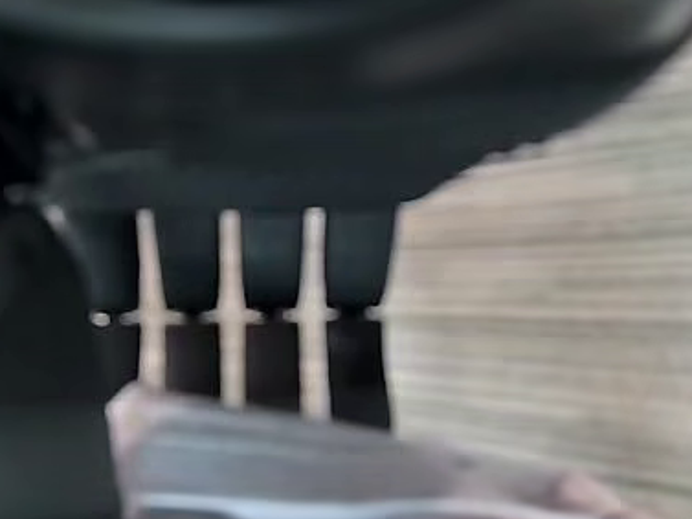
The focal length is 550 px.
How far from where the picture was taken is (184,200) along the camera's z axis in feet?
0.316

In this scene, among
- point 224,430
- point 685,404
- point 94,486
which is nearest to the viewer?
point 94,486

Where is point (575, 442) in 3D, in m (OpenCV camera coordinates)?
(0.241, 0.197, 0.610)

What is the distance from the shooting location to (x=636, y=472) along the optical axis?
1.883ft

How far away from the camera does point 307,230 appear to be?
0.142 m

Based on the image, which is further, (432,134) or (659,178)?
(659,178)

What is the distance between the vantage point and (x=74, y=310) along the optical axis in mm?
77

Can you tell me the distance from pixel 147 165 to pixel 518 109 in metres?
0.047

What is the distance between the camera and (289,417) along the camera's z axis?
0.136 meters

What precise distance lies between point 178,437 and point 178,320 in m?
0.042

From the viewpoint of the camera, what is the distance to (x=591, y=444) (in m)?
0.602

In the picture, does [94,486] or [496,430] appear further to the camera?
[496,430]

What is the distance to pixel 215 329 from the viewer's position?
0.157m

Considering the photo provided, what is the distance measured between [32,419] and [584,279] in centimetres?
69.2

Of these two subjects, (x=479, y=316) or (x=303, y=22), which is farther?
(x=479, y=316)

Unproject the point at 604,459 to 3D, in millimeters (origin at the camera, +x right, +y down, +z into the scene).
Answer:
(262, 207, 590)

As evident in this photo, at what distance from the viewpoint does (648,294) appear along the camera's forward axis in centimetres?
64.6

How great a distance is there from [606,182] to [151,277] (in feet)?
2.230

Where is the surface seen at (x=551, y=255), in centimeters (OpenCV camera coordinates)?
(24.3, -0.1, 71.6)

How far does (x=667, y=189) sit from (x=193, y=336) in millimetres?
672

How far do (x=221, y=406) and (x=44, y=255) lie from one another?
7.4 centimetres

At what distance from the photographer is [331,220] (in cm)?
13.5

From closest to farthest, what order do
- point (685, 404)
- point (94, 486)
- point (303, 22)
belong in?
1. point (303, 22)
2. point (94, 486)
3. point (685, 404)
